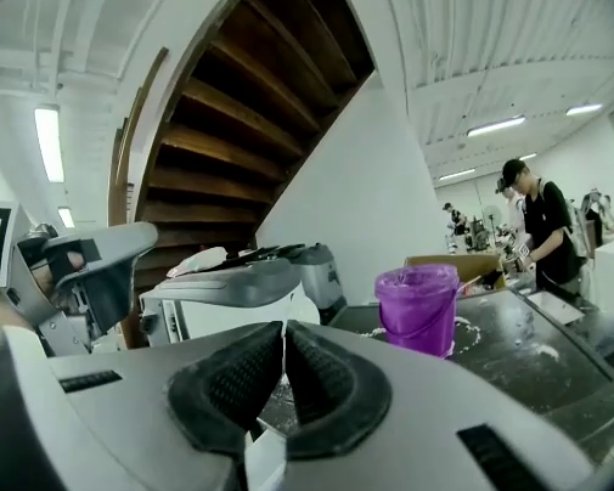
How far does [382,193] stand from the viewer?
1460 mm

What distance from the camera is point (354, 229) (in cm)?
158.8

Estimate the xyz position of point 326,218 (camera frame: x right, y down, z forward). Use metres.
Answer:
(0.182, -0.251, 1.682)

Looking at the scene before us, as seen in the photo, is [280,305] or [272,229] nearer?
[280,305]

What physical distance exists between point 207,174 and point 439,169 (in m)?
5.443

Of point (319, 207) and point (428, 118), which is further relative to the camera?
point (428, 118)

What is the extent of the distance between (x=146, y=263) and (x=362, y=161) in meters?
2.060

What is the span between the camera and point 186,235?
1.414 meters

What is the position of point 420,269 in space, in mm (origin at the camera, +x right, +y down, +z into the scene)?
(267, 58, 406)

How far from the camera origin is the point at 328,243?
1.698 metres

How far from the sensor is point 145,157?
715 mm

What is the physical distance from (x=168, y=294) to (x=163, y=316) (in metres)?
0.091

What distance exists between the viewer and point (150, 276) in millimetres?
1332

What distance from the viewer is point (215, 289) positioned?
0.506 m

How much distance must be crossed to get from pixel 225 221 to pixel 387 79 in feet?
6.424

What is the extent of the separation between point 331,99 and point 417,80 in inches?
49.49

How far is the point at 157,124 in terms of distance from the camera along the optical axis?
622 millimetres

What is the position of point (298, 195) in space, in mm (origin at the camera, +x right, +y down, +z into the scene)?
(-79, -495, 1756)

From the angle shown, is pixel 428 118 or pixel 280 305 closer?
pixel 280 305

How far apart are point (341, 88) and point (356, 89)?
14.1 cm

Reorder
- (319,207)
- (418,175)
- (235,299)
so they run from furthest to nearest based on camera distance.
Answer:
1. (319,207)
2. (418,175)
3. (235,299)

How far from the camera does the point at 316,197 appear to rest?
5.534 ft

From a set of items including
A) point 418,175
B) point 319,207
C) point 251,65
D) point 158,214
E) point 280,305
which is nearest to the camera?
point 280,305
